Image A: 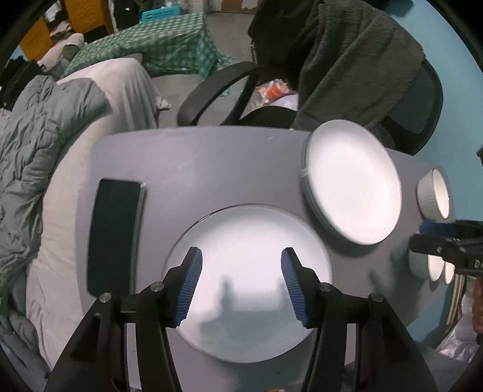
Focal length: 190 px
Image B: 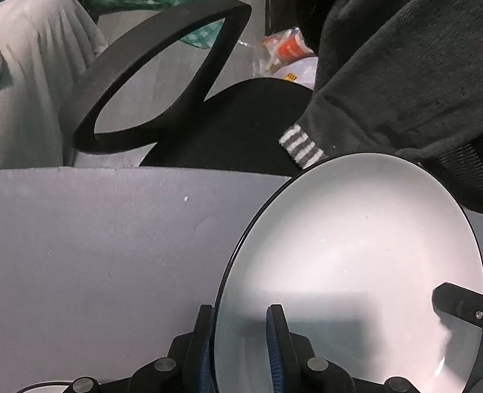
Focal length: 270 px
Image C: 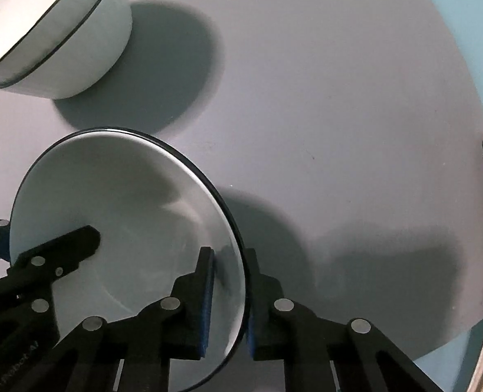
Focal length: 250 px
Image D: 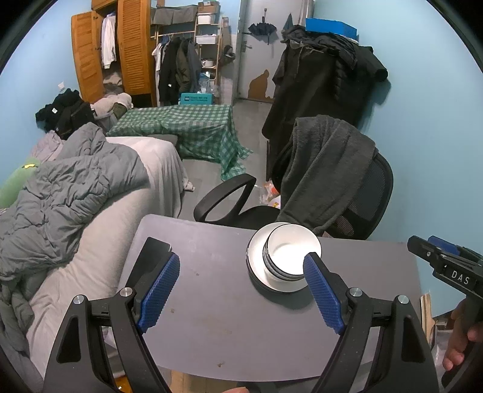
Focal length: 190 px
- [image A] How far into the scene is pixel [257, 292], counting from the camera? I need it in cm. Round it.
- 18 cm
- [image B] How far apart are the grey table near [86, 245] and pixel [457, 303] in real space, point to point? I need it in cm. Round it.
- 22 cm
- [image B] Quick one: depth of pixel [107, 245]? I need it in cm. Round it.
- 14 cm
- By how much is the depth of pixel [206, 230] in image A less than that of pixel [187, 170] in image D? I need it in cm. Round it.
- 135 cm
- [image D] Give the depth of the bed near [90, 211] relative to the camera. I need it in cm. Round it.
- 66 cm
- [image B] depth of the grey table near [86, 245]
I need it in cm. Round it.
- 14 cm
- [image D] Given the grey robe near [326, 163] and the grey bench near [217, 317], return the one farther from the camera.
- the grey robe
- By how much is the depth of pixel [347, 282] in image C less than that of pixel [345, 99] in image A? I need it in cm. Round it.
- 23 cm
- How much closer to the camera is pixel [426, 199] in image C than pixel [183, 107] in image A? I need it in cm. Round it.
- 16 cm
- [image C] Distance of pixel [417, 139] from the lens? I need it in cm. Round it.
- 14 cm
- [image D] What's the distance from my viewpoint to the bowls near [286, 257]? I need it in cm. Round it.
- 35 cm
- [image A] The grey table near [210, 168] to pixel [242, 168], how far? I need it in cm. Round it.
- 4 cm
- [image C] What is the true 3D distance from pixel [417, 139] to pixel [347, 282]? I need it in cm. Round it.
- 11 cm
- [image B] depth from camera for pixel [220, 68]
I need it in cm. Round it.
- 39 cm
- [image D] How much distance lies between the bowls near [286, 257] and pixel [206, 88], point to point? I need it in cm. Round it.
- 191 cm
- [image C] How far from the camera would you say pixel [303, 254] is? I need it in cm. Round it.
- 14 cm
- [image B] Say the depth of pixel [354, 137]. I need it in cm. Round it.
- 40 cm
